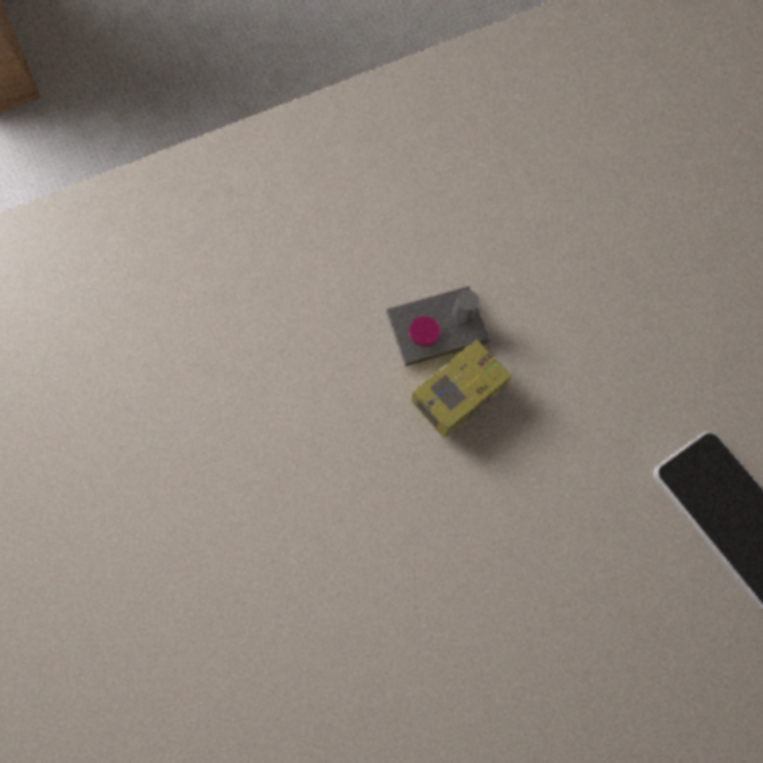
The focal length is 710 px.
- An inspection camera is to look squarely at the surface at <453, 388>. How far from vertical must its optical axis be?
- 0°
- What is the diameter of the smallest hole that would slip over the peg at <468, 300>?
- 20 mm
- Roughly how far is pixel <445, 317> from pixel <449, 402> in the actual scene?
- 96 mm
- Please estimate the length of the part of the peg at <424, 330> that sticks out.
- 6 mm
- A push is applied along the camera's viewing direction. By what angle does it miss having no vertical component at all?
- 71°
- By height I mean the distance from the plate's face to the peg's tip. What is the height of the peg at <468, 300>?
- 31 mm
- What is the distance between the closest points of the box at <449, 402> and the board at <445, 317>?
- 5 mm
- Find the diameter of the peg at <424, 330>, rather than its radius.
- 29 mm
